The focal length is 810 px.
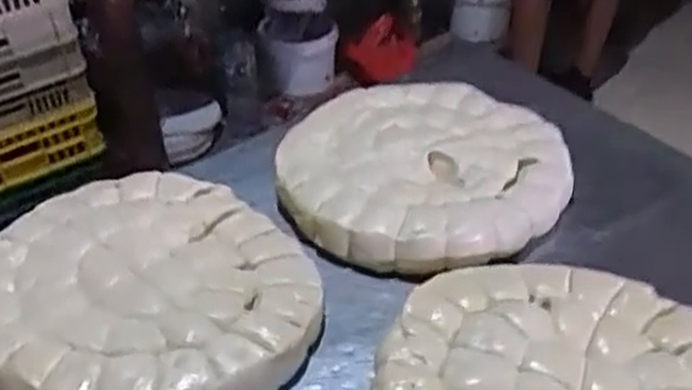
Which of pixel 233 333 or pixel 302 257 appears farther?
pixel 302 257

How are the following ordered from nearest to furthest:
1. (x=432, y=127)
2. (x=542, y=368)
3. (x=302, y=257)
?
(x=542, y=368) < (x=302, y=257) < (x=432, y=127)

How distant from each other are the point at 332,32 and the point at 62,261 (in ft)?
5.67

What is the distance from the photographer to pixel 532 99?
116.6 cm

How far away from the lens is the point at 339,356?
75.5cm

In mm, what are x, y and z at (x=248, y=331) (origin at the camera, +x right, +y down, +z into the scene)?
(-85, 120, 717)

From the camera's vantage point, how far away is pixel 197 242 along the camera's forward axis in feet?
2.73

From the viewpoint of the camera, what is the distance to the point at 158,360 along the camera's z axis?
690mm

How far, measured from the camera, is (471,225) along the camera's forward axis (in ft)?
2.72

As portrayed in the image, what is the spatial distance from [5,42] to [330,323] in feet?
4.42

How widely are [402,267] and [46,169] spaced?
1479mm

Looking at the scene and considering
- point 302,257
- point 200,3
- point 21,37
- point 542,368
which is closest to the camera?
point 542,368

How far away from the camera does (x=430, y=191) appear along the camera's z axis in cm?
85.5

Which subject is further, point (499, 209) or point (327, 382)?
point (499, 209)

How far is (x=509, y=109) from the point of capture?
3.374 ft

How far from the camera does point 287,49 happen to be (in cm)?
242.3

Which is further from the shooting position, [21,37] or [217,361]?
[21,37]

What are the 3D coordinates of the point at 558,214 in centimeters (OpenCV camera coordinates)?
(23.1, 2.1, 87.1)

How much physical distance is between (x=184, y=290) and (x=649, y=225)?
0.49 m

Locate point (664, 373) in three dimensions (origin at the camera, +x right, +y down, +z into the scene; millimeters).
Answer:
(268, 150, 669)

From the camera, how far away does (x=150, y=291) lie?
775mm

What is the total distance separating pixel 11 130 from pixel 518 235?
1.43m

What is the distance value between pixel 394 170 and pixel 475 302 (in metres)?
0.20
